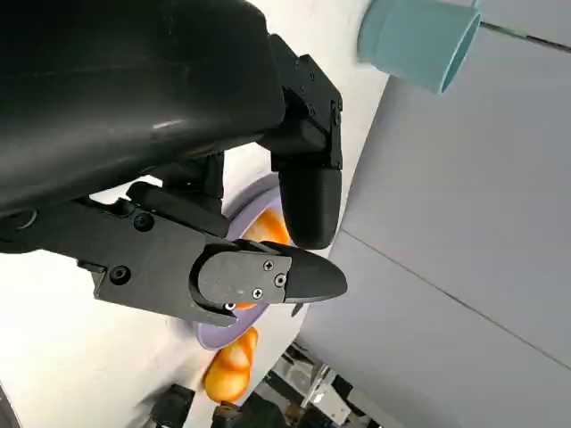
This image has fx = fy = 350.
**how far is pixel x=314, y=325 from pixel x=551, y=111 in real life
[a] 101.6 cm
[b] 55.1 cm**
b

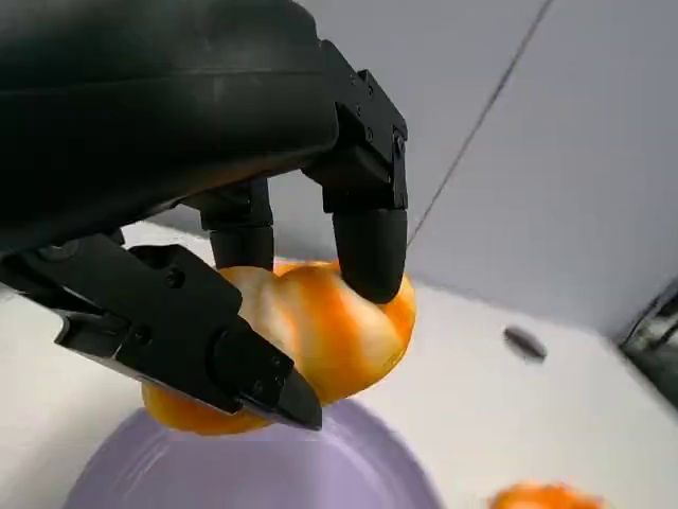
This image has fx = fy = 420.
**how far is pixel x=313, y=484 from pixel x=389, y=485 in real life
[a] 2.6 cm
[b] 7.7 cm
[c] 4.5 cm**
c

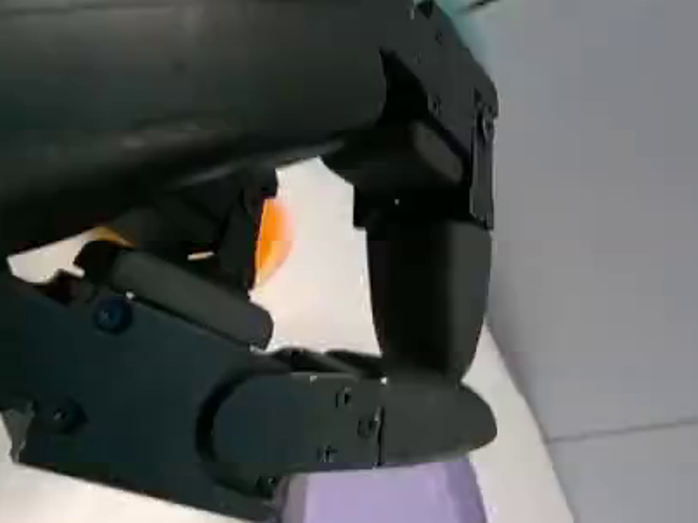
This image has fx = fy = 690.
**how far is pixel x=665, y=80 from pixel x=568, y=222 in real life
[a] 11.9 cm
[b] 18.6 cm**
a

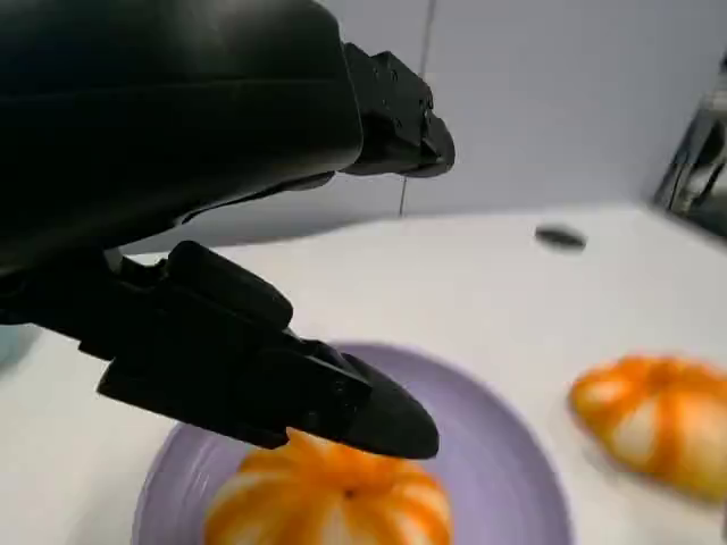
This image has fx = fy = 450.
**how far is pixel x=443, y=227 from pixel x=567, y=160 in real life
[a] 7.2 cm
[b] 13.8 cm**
b

